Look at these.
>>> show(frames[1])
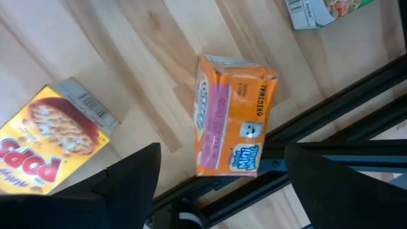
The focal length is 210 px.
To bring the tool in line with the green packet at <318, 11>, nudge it right.
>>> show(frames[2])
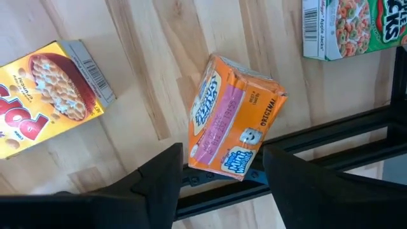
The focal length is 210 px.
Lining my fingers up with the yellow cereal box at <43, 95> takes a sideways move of 6.2in left.
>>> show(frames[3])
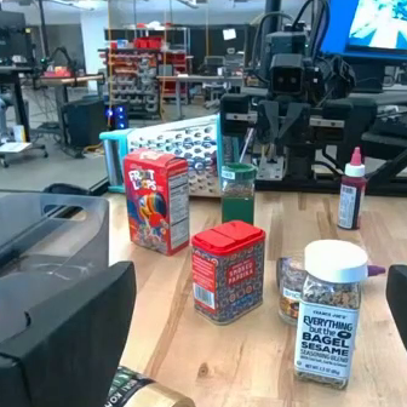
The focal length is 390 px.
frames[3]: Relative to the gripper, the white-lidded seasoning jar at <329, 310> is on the right.
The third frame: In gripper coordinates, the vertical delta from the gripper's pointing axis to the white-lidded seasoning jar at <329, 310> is 4.7in down.
